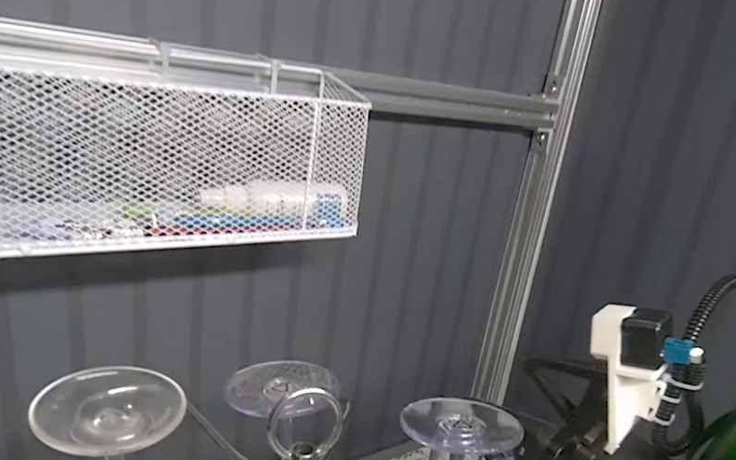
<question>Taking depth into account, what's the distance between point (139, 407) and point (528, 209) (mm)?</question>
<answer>686</answer>
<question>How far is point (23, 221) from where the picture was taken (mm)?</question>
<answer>412</answer>
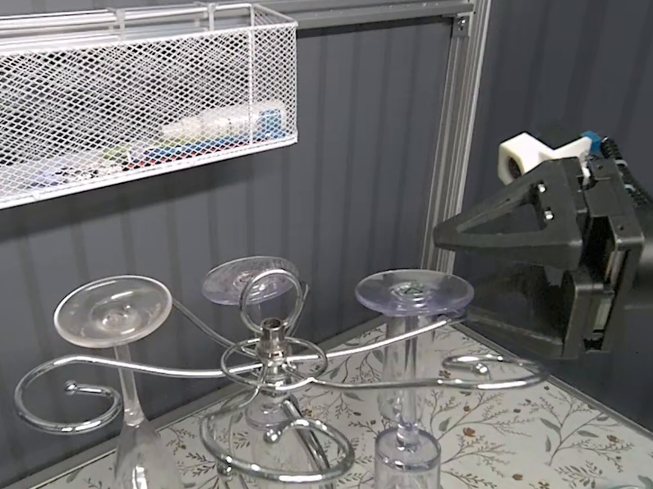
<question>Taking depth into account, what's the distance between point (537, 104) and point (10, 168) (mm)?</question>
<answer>688</answer>
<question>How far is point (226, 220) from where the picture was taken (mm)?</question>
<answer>700</answer>
